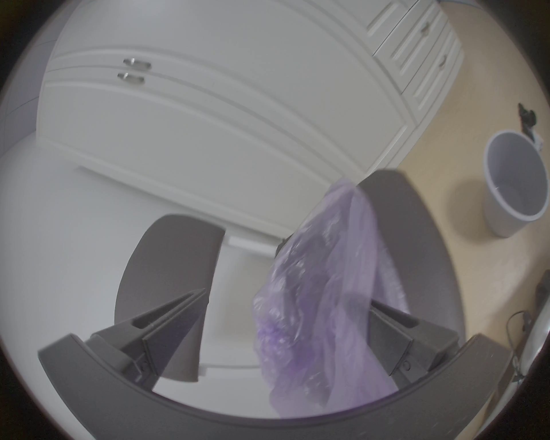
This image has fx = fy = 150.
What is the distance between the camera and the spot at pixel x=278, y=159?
Roughly 0.471 m.
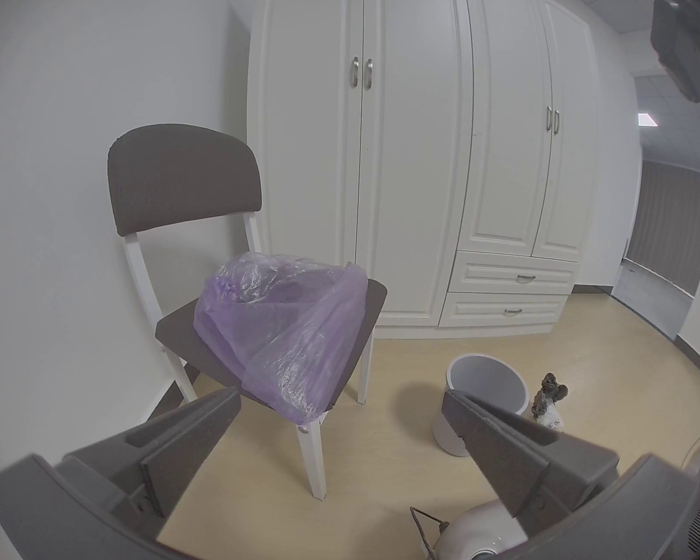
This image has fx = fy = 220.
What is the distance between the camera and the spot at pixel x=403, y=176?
Roughly 0.727 m.
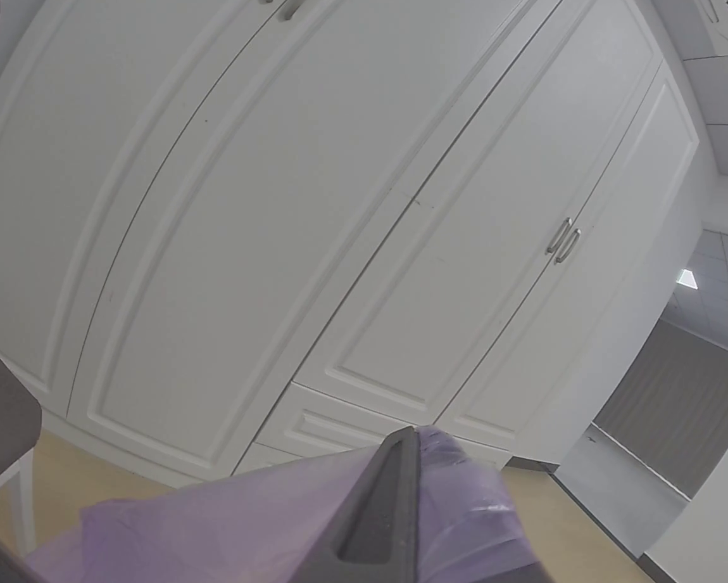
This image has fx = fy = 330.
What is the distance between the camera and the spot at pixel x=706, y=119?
Roughly 1.403 m.
